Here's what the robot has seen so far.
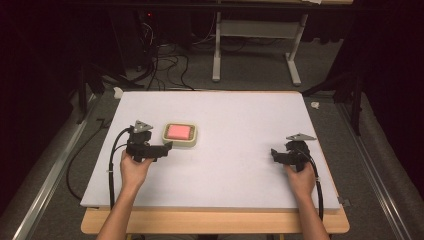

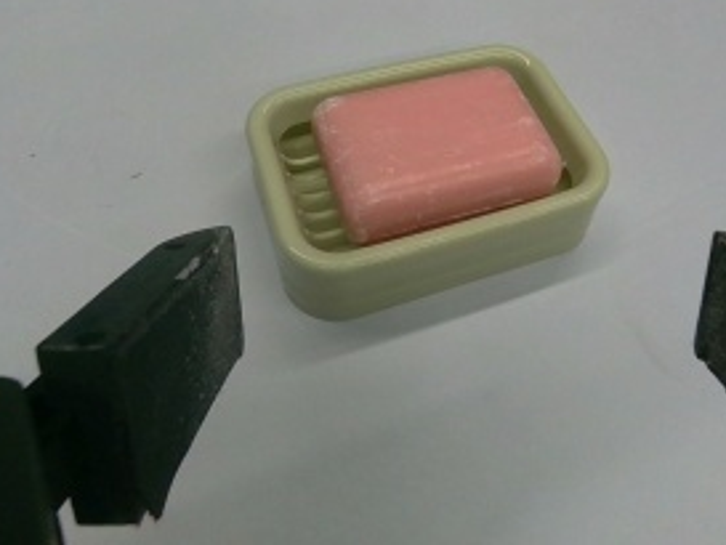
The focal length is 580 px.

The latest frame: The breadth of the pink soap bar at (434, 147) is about 0.074 metres.
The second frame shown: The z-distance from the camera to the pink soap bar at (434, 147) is 0.194 metres.
